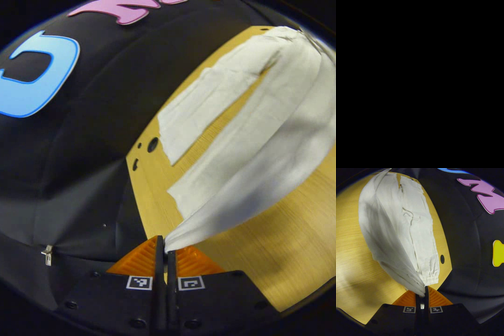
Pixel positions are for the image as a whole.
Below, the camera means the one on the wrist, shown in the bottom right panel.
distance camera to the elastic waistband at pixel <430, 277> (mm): 268
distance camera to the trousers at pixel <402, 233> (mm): 216
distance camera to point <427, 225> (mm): 338
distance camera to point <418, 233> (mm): 278
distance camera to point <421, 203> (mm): 348
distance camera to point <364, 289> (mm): 112
